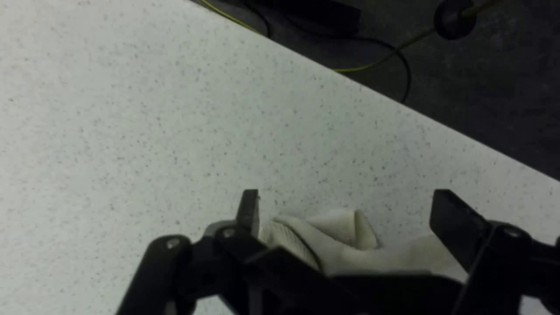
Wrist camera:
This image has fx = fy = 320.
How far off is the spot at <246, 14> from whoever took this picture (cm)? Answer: About 102.7 cm
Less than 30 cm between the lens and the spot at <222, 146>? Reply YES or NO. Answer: YES
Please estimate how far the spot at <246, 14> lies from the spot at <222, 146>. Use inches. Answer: About 36.3 in
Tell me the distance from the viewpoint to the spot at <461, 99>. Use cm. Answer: About 106.8 cm
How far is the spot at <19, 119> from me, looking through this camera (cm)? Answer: About 22.8 cm
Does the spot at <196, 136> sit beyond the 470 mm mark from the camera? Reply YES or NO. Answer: NO
